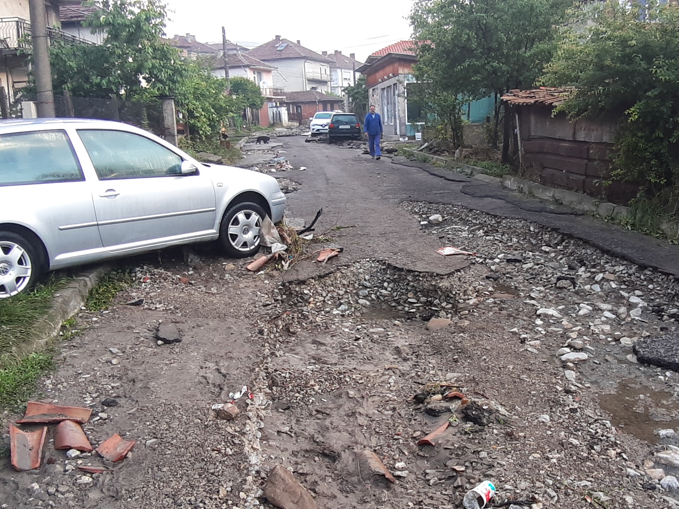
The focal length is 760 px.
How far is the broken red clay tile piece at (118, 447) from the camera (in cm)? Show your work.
Edge pixels: (133, 439), (112, 461)
True span ≈ 16.0 cm
Span in pixels = √((133 - 112)² + (461 - 439)²) = 30 px
Depth = focal length · true span / span in pixels = 760 · 16.0 / 30 = 405.3 cm
